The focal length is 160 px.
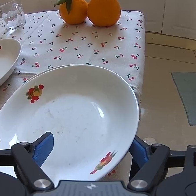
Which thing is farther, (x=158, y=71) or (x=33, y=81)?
(x=158, y=71)

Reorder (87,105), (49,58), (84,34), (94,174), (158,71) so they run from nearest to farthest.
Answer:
(94,174) → (87,105) → (49,58) → (84,34) → (158,71)

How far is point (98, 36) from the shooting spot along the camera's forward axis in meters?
0.351

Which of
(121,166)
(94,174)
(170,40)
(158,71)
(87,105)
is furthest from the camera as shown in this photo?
(170,40)

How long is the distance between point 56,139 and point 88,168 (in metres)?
0.057

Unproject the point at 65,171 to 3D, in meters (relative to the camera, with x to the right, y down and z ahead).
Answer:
(-0.032, 0.074, 0.150)

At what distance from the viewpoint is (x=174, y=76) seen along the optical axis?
97.5 cm

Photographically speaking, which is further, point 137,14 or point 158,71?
point 158,71

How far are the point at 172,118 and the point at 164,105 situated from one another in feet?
0.283

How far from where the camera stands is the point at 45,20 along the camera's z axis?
1.451ft

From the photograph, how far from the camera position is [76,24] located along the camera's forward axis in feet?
1.310

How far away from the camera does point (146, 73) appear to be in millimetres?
1015

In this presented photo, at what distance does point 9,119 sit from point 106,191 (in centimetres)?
17.7

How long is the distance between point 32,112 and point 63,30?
0.875 feet

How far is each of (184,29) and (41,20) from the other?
3.366 ft

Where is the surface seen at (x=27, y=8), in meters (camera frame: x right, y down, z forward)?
(-0.596, -0.763, 1.156)

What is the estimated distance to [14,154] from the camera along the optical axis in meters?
0.077

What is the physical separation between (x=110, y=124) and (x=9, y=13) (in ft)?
1.456

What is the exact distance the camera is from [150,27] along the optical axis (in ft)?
3.583

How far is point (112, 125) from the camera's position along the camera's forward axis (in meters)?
0.180

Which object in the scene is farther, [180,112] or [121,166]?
[180,112]

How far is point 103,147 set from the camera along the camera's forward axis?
0.547 ft

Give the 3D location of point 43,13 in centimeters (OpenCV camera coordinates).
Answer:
(-17.9, -28.7, 47.9)
